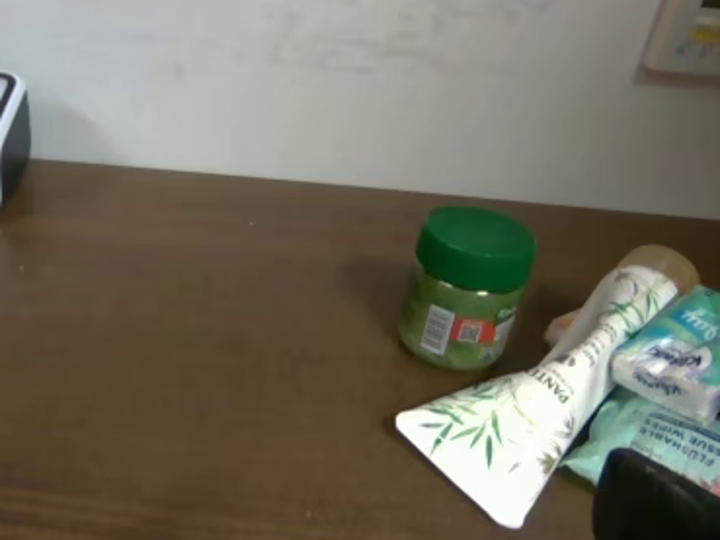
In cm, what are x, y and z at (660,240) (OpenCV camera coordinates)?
(27.6, -2.8, 63.4)

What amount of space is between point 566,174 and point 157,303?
43.5 centimetres

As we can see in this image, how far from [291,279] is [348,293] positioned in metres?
0.043

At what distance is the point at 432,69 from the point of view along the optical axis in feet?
1.949

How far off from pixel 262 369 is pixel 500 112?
0.374m

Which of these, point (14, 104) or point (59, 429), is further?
point (14, 104)

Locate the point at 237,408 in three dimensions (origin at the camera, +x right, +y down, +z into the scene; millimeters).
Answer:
(-68, 77, 346)

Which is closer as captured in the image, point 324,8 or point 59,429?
point 59,429

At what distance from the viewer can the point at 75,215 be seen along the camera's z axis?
0.501m

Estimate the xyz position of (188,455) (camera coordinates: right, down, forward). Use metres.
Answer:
(-0.087, 0.093, 0.312)

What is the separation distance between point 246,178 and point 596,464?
412 millimetres

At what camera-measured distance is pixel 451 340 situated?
1.293 ft

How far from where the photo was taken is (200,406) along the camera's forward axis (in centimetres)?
34.2

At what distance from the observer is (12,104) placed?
0.494 metres

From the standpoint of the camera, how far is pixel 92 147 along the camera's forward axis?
1.929 ft

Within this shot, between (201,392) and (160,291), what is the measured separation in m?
0.108

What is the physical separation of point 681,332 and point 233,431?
24.4cm

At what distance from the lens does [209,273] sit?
0.461m

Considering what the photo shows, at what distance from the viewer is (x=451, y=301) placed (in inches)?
15.01

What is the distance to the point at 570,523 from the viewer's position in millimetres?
321

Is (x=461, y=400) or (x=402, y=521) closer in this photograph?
(x=402, y=521)

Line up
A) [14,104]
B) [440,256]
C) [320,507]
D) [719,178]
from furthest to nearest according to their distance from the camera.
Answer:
[719,178] > [14,104] > [440,256] > [320,507]

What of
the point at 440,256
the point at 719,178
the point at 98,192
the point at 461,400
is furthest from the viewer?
the point at 719,178
